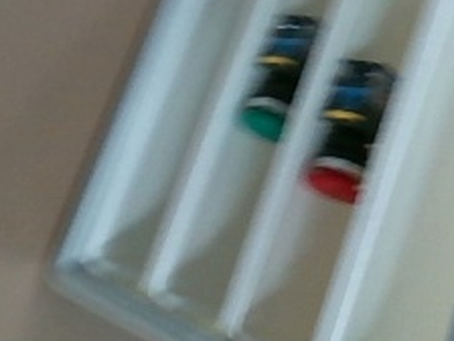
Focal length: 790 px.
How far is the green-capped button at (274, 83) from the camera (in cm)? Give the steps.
True size: about 8.1 cm
Edges: (256, 134), (299, 14)
Apparent size = sqrt((299 - 256)^2 + (134 - 14)^2) = 127 px
Depth = focal length * true size / apparent size = 790 * 8.1 / 127 = 50.4 cm
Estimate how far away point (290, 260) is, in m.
0.44
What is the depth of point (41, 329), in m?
0.51
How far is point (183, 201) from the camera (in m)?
0.47
